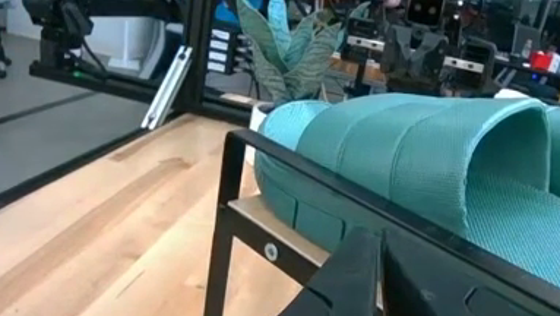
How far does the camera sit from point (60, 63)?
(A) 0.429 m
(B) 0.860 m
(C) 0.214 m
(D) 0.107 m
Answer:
(B) 0.860 m
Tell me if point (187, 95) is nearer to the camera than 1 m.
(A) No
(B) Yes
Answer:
(B) Yes
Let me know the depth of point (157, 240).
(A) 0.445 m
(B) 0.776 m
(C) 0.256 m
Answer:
(A) 0.445 m
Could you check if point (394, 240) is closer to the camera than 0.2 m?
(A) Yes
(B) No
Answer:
(A) Yes
